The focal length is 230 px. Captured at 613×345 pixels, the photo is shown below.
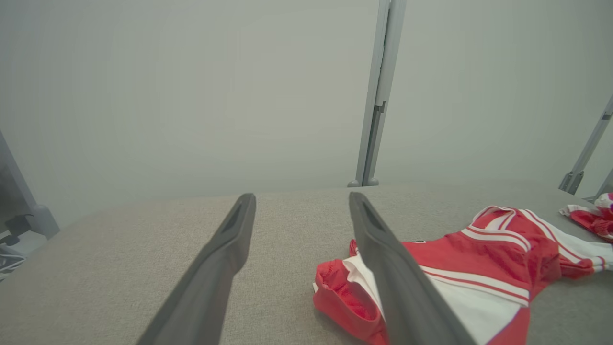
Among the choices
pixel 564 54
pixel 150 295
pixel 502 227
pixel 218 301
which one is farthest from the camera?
pixel 564 54

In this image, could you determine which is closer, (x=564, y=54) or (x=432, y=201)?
(x=432, y=201)

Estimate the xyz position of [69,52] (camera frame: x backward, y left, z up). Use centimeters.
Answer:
(-50.3, 54.2, 29.8)

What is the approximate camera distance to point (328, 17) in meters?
0.581

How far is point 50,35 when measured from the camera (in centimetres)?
48.0

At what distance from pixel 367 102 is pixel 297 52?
0.810ft

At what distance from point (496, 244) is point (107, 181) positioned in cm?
87.6

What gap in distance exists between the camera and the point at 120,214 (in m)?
0.404

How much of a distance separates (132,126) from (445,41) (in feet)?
2.934

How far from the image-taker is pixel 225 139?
666mm

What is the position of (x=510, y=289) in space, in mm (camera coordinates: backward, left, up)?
(-202, -183, -96)

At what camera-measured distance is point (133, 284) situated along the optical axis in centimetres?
26.0

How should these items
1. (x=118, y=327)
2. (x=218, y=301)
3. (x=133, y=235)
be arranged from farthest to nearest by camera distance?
(x=133, y=235)
(x=118, y=327)
(x=218, y=301)

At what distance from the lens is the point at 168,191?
2.288 feet

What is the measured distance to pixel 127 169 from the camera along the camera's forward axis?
2.119 feet

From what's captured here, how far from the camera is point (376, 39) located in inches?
24.61

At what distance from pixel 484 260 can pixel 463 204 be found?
0.208 m

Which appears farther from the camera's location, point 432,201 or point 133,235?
point 432,201

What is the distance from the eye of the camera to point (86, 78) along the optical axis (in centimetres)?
53.3

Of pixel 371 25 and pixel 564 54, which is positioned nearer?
pixel 371 25

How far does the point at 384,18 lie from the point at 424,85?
0.227 meters

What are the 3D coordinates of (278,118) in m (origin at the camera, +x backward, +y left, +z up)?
(-0.669, 0.081, 0.183)

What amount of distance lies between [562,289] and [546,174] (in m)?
1.015
